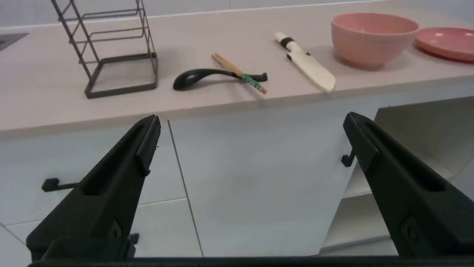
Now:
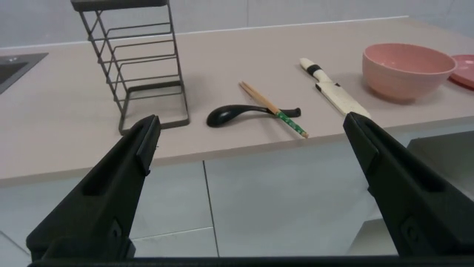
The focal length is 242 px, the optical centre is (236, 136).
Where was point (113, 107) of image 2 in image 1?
[83, 76]
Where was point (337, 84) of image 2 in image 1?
[307, 54]
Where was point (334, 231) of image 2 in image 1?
[312, 207]
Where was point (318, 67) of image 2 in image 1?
[291, 39]
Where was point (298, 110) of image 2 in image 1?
[264, 74]
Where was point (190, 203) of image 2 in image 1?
[160, 170]
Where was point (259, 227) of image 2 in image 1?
[234, 200]
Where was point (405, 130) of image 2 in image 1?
[370, 92]
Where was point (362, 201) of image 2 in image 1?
[337, 173]
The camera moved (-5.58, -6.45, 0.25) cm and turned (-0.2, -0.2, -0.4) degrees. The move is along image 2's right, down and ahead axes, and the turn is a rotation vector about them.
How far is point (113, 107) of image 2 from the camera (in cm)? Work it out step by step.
Same point in image 1: (83, 76)
Lens distortion: small
Without the rotation = (83, 76) rotated by (0.2, 0.2, 0.4) degrees = (84, 74)
Disparity in y = 74 - 107 = -33 px
Pixels from centre = 74 - 136 = -62 px
Depth = (focal length · move down - pixels from centre · move ahead) / disparity = (242 · (-6.45) - (-62) · 0.25) / (-33) = (-1560.9 - (-15.5)) / (-33) = -1545.4 / (-33) = 46.8 cm
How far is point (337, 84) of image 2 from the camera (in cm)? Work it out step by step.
Same point in image 1: (307, 54)
Lens distortion: small
Without the rotation = (307, 54) rotated by (0.2, 0.2, 0.4) degrees = (309, 53)
Disparity in y = 53 - 84 = -31 px
Pixels from centre = 53 - 136 = -83 px
Depth = (focal length · move down - pixels from centre · move ahead) / disparity = (242 · (-6.45) - (-83) · 0.25) / (-31) = (-1560.9 - (-20.75)) / (-31) = -1540.15 / (-31) = 49.7 cm
